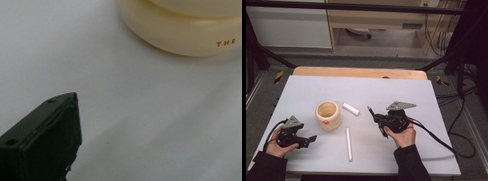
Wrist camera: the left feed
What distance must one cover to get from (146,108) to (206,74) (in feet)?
0.15

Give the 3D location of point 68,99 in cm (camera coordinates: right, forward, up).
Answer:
(-1.8, 8.8, -0.3)

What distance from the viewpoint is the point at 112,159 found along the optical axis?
12.1 cm

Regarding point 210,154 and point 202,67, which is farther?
point 202,67

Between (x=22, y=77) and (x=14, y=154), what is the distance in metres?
0.10

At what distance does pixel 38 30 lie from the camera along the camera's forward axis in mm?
165

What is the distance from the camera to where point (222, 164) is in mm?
115

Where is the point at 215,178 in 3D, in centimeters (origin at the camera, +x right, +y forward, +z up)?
(4.7, 11.2, -4.4)

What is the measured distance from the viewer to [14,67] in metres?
0.15

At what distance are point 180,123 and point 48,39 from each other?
0.329 ft

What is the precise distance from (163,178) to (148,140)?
21mm

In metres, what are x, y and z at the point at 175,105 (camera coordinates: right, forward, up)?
(0.031, 0.132, -0.009)

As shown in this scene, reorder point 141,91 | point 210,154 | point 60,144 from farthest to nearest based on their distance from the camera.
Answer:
point 141,91 > point 210,154 > point 60,144

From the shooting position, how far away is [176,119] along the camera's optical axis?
12.8 cm

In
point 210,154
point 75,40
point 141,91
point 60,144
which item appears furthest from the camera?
point 75,40

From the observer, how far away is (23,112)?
5.42 inches

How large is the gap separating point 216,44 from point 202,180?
0.07 m

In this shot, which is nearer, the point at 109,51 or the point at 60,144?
the point at 60,144

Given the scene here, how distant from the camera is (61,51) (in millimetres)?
156

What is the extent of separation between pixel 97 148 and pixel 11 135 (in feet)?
0.20

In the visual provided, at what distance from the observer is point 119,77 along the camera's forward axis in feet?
0.47

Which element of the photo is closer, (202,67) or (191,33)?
(191,33)

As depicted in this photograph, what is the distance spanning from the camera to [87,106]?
13.6cm
